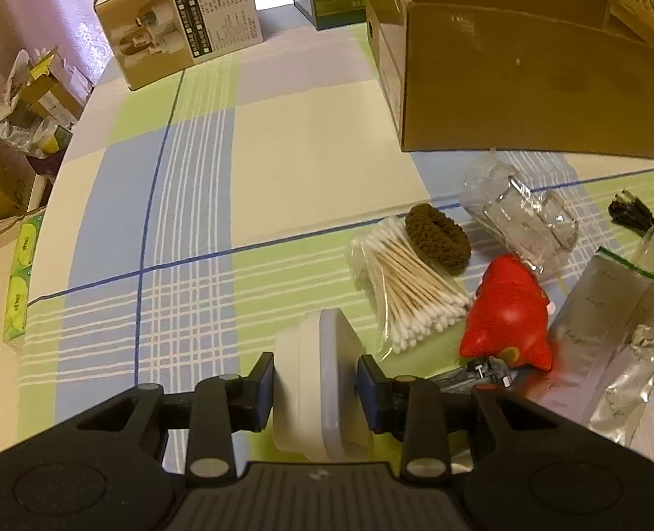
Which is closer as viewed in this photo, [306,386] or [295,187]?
[306,386]

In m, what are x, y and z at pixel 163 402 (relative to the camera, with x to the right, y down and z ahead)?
(-0.045, 0.037, 0.089)

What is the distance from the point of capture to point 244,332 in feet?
0.714

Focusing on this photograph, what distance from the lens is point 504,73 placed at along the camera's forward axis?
0.208 meters

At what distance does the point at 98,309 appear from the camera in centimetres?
23.3

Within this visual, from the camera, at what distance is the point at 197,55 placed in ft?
1.253

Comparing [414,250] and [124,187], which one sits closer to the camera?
[414,250]

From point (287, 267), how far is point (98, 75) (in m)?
1.457

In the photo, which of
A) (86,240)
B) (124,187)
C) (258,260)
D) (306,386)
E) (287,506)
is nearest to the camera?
(287,506)

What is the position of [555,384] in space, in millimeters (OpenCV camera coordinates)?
(112, 57, 149)

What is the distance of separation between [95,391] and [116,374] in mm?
22

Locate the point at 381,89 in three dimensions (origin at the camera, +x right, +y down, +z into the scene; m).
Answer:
(0.054, -0.171, 0.328)

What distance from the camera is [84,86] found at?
0.772 metres

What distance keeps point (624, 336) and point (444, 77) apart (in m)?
0.193

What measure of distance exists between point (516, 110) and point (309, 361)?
23.9 cm

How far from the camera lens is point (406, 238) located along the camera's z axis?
0.216 metres

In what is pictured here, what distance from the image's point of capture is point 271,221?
258 millimetres

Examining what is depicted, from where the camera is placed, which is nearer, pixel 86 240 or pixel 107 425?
pixel 107 425

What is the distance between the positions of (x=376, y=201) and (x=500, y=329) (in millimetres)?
131

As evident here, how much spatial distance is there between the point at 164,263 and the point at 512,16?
0.945 ft

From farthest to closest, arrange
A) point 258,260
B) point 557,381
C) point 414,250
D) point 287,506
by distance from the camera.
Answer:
point 258,260 > point 414,250 > point 557,381 > point 287,506

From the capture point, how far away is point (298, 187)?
272 millimetres

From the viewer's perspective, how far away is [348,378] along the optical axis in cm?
13.2
